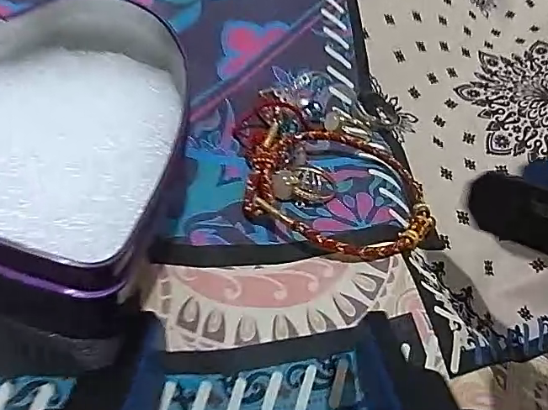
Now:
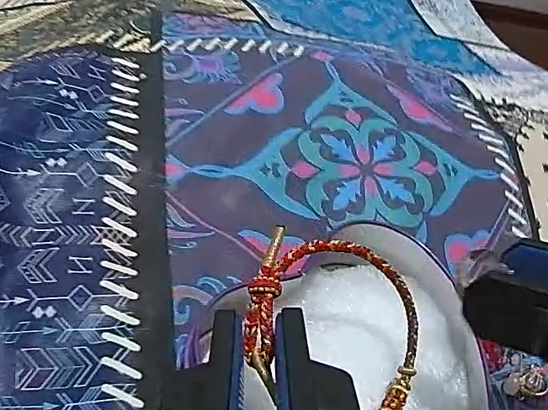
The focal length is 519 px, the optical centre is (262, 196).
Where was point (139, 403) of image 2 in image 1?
out of view
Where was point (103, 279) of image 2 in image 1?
out of view
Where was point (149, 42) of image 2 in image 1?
out of view
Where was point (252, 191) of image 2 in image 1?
out of view
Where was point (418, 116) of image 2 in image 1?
out of view
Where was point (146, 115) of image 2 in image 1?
out of view
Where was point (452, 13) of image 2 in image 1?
out of view
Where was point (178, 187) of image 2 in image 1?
out of view
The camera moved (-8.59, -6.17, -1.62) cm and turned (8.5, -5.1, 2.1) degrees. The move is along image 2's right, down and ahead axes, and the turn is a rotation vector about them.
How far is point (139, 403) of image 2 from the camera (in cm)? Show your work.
In image 1: out of view, so can't triangulate
Depth ≈ 15.5 cm
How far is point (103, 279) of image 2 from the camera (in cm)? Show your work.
In image 1: out of view, so can't triangulate
Depth ≈ 18.3 cm
